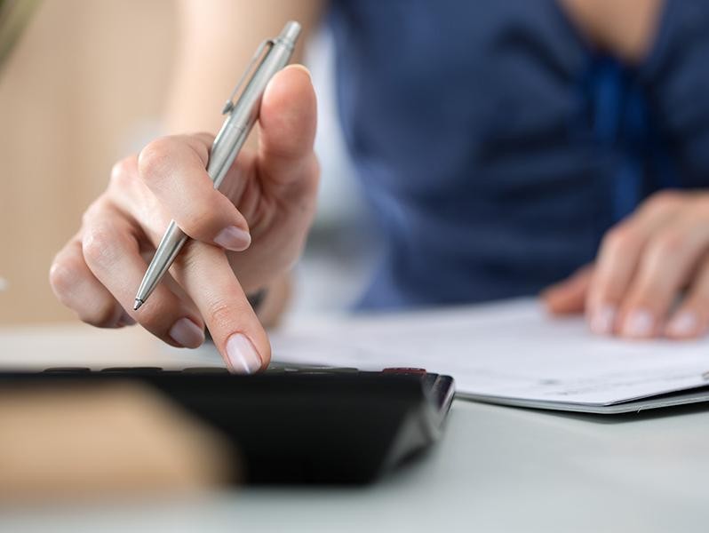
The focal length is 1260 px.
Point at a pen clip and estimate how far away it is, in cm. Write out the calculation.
Location: (245, 75)
Endpoints: (222, 114), (268, 39)
Size in the image = √((268 - 222)² + (114 - 39)²) = 88 px
Real size ≈ 3.4 cm
Distance from the camera = focal length × real size / size in the image = 1260 × 3.4 / 88 = 48.7 cm
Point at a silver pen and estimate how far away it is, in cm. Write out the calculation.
Location: (227, 143)
Endpoints: (136, 308), (290, 20)
Size in the image = √((290 - 136)² + (308 - 20)²) = 327 px
Real size ≈ 12.2 cm
Distance from the camera = focal length × real size / size in the image = 1260 × 12.2 / 327 = 47.0 cm
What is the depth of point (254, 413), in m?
0.349
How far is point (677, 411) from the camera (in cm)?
45.4
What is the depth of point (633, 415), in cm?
44.9
